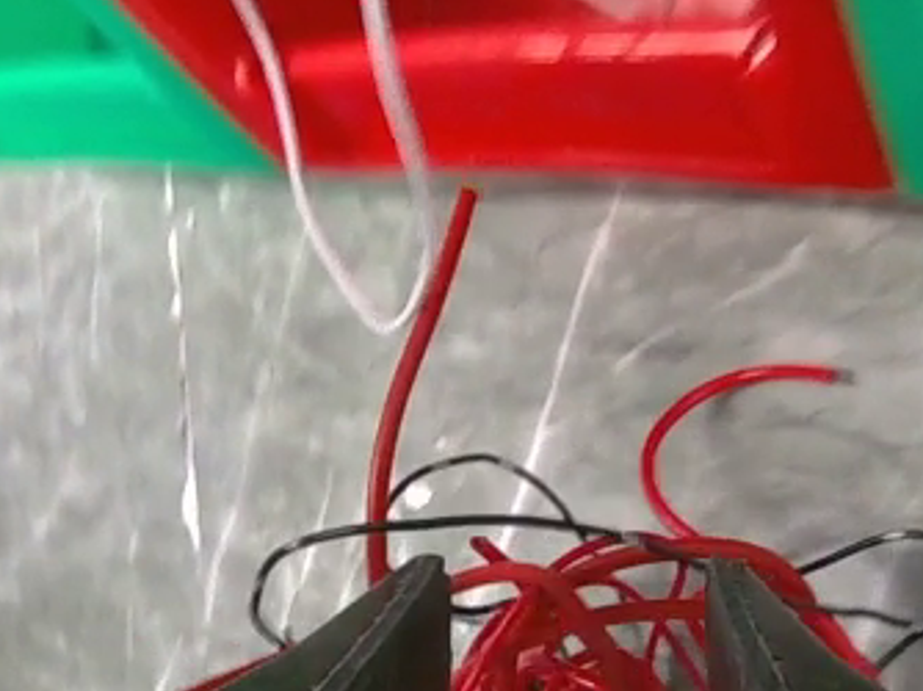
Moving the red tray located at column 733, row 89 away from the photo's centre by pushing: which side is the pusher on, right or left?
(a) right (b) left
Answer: (b) left
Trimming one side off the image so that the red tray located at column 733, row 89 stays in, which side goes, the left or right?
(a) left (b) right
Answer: (a) left
